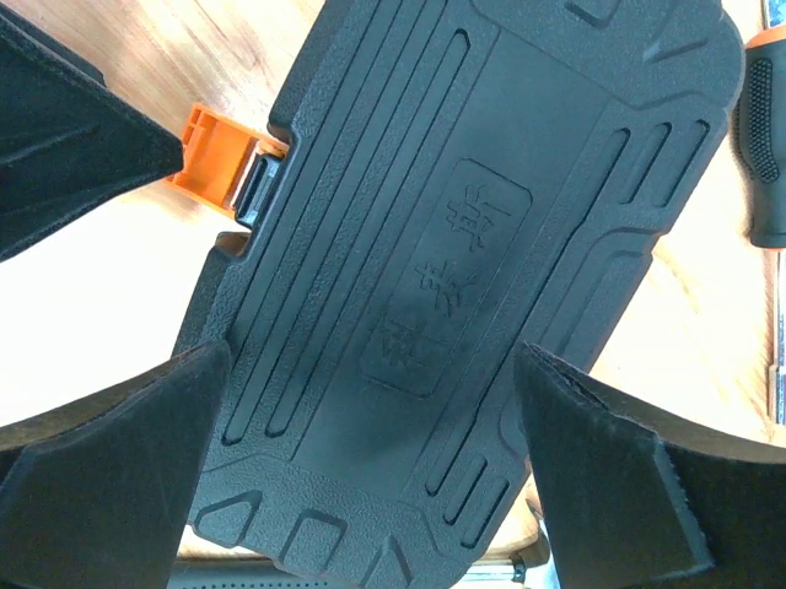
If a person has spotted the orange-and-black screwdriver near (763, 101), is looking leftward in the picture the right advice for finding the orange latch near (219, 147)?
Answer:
Yes
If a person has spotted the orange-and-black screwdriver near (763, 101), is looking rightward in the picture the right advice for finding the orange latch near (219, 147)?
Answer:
No
